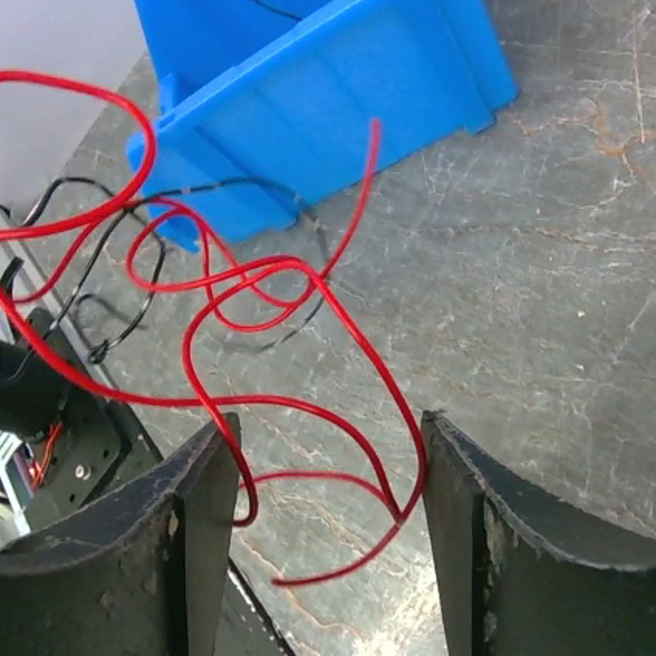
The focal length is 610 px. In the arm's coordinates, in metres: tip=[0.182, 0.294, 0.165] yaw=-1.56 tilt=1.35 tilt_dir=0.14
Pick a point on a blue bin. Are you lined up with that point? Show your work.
Blue bin: at (271, 96)
Where the gripper would land if lowered vertically: (508, 518)
Offset right in the picture: about -0.065 m
Offset up in the picture: about 0.205 m
Picture right, in the arm's axes = (cos(yaw), sin(yaw)) = (cos(-1.56), sin(-1.56)) = (0.011, -1.000)
Picture up, in the arm's axes = (-sin(yaw), cos(yaw)) = (1.000, 0.011)
Move = offset right * picture right + offset up * picture up = -0.065 * (0.011, -1.000) + 0.205 * (1.000, 0.011) = (0.204, 0.067) m
Target = tip + move = (0.182, 0.294) + (0.204, 0.067) = (0.386, 0.361) m
Distance to move = sqrt(0.204^2 + 0.067^2) = 0.215 m
Lined up (within 0.02 m)? 0.215 >= 0.02, so no
